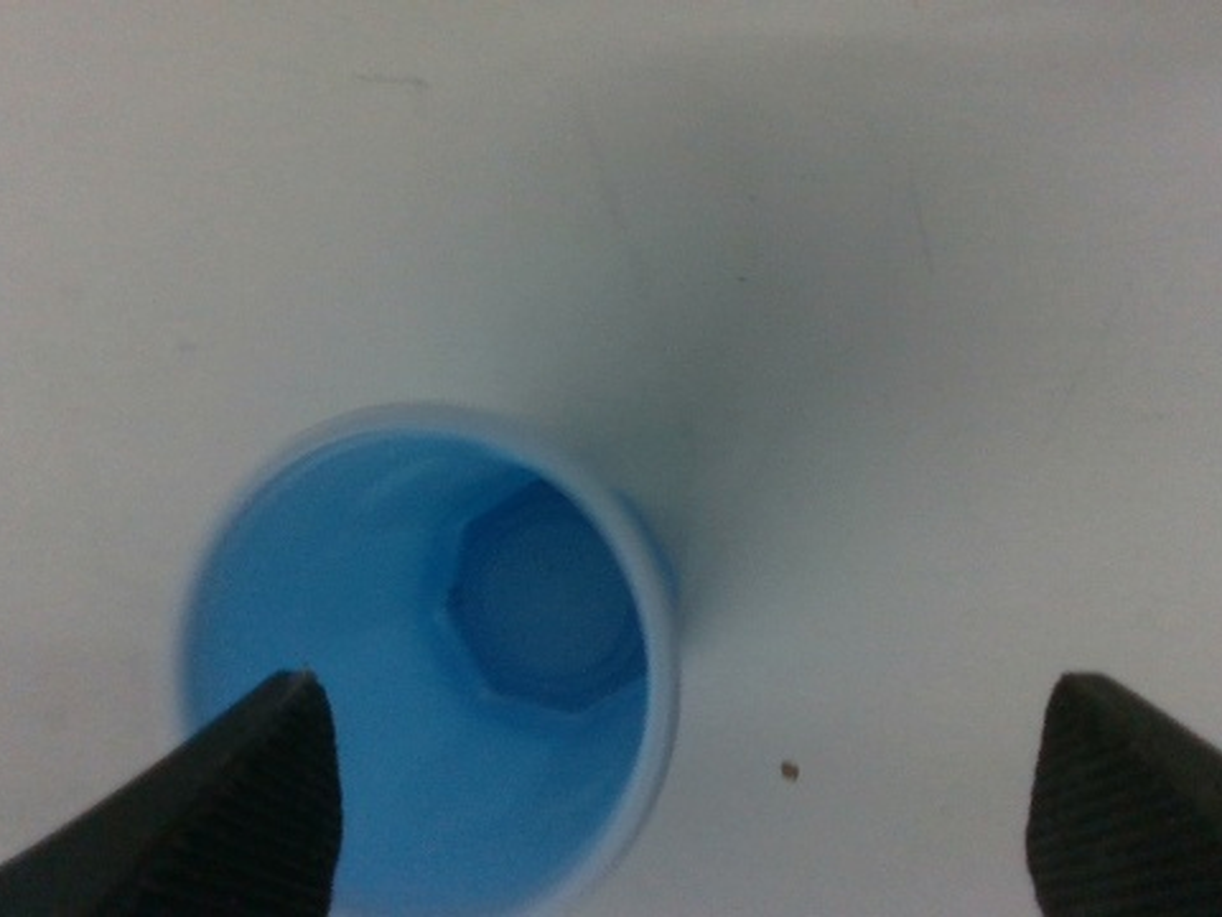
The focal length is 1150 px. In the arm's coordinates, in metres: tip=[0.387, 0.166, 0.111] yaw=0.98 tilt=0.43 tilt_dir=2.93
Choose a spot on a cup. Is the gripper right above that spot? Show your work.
Cup: pixel (444, 668)
Going straight down, the gripper lands at: (743, 657)
Error right in the image ≈ -0.058 m
Error up in the image ≈ -0.002 m
Image right, in the arm's axes = (cos(yaw), sin(yaw)) = (cos(0.98), sin(0.98)) = (0.557, 0.830)
Image up, in the arm's axes = (-sin(yaw), cos(yaw)) = (-0.830, 0.557)
Move = error right * image right + error up * image up = -0.058 * (0.557, 0.830) + (-0.002) * (-0.830, 0.557) = (-0.031, -0.049) m
New position = tip + move = (0.387, 0.166) + (-0.031, -0.049) = (0.356, 0.117) m
Distance to move = sqrt((-0.031)^2 + (-0.049)^2) = 0.058 m
Lined up (within 0.02 m)? 0.058 >= 0.02, so no
